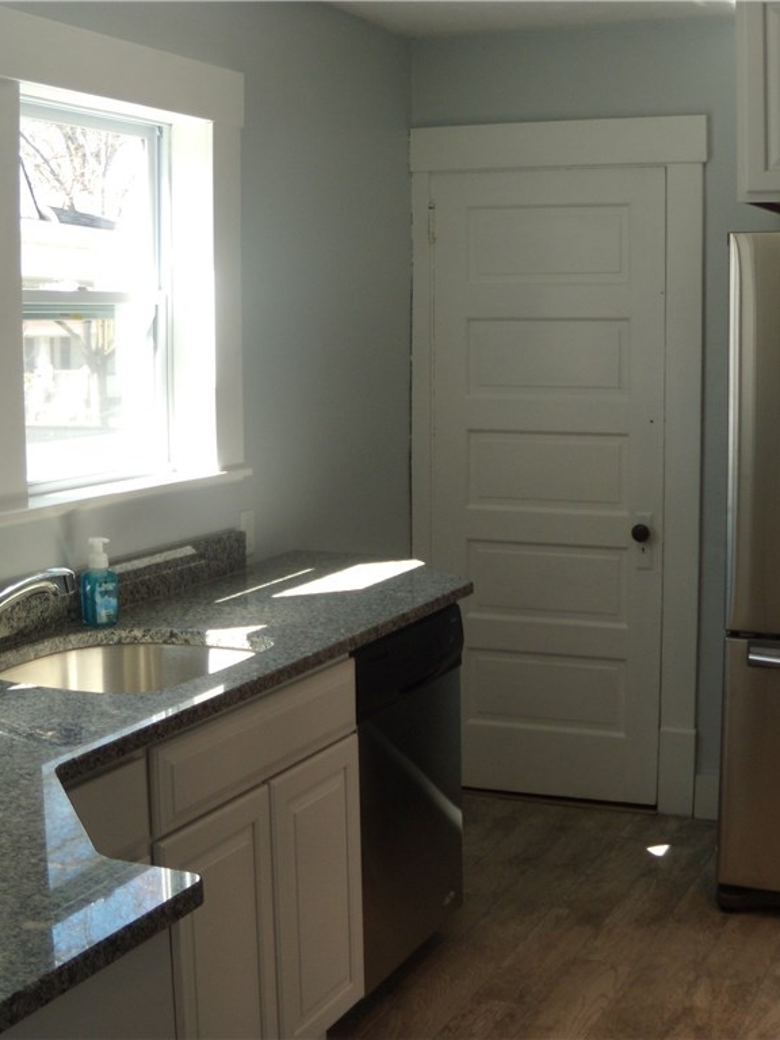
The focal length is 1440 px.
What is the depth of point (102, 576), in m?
3.110
